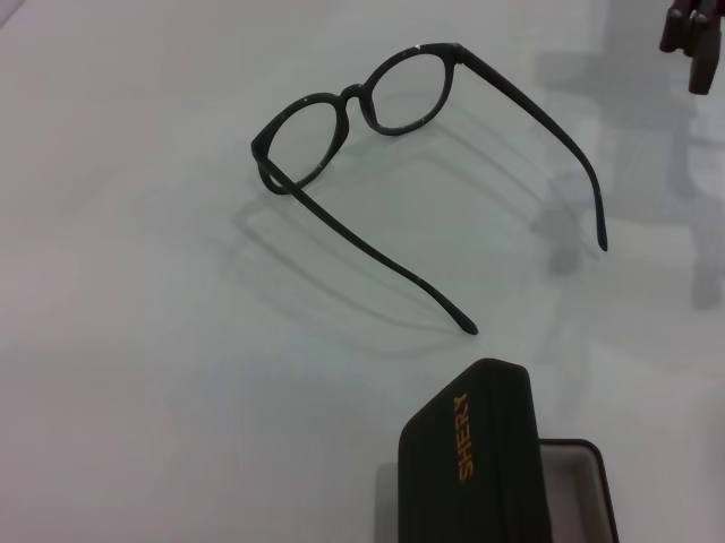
### Work out how far the point at (420, 263) is from the point at (103, 524). Use inches.
7.6 inches

### What's the camera depth reading for the point at (103, 524)? Use inches.
11.1 inches

### Given 10 inches, is the point at (716, 182) nearer the camera than that?
Nope

### Estimate how far from the lens the point at (420, 263) is. Use inches.
14.4 inches

### distance from camera to the point at (129, 42)? Use inches.
20.1 inches

### Which is the closer of the two, the point at (105, 106) or the point at (647, 441)?
The point at (647, 441)

